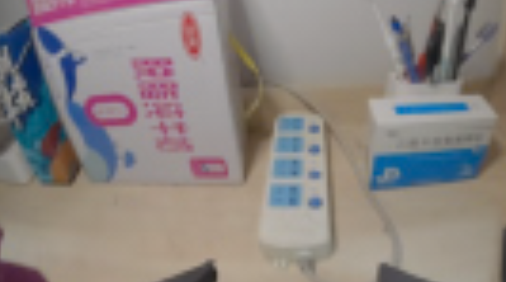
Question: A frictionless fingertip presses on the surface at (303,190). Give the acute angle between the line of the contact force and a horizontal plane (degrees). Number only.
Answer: 87

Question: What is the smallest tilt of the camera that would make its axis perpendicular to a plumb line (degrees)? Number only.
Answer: 37

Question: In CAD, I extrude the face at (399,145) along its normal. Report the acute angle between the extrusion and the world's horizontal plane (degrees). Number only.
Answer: 0

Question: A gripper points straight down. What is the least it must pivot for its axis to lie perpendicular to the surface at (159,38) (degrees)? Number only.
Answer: 88

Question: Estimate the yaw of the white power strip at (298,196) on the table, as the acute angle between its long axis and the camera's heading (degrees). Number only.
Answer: 12

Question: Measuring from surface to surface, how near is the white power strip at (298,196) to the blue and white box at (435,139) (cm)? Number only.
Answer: 5

